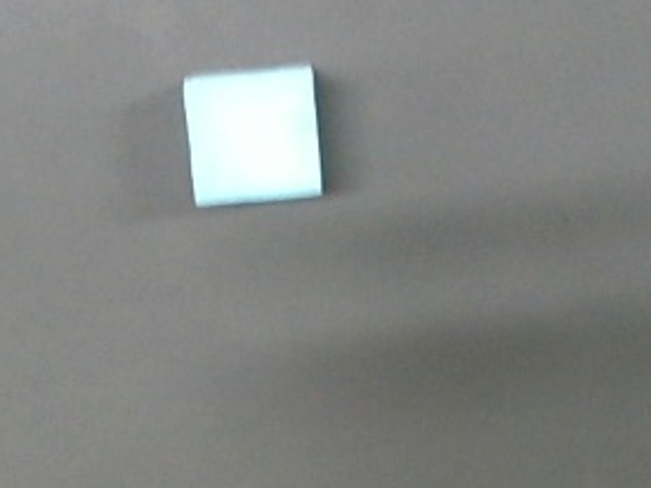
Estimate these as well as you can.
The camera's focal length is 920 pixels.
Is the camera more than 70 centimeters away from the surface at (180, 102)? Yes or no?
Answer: No
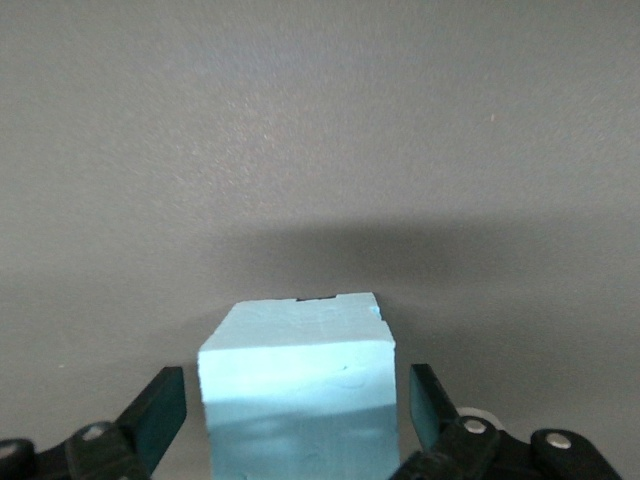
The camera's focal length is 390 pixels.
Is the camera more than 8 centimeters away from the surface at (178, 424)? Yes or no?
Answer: Yes
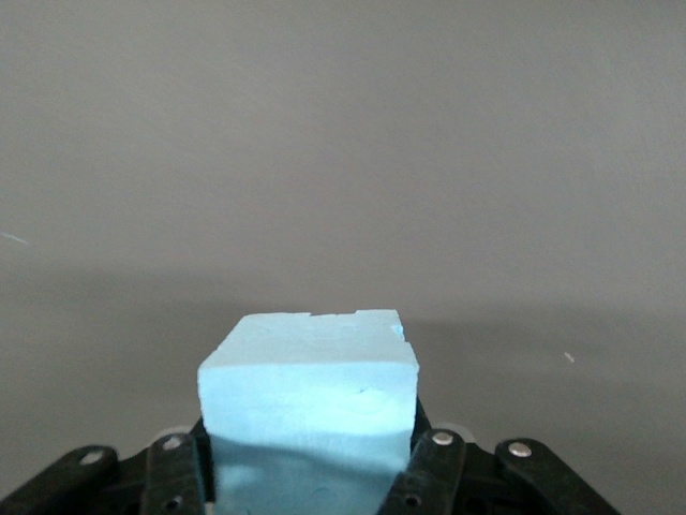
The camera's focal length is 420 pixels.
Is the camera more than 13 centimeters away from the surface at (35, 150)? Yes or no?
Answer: Yes
